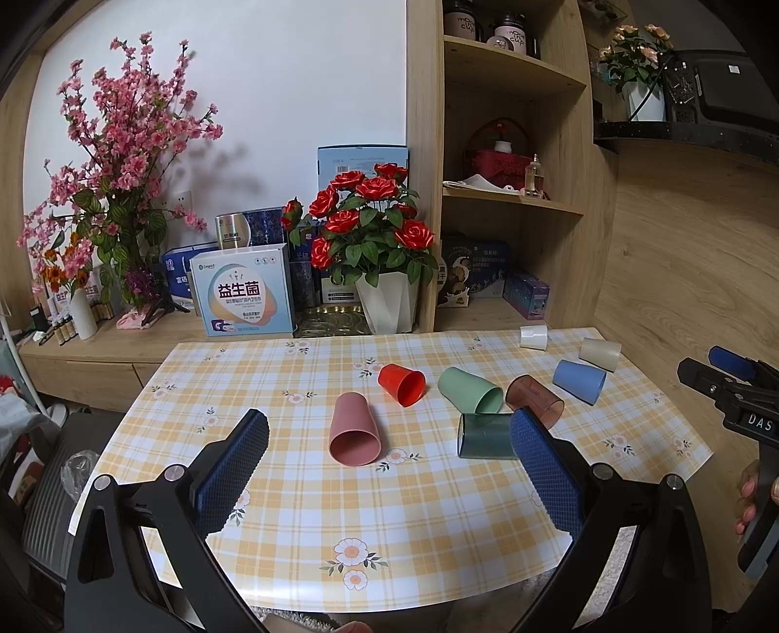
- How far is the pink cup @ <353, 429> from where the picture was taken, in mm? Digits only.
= 377
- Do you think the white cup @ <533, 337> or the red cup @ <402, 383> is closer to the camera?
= red cup
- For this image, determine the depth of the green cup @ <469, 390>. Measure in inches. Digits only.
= 18.4
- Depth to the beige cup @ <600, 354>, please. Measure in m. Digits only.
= 0.592
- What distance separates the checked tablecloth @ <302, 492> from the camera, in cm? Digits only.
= 35.3
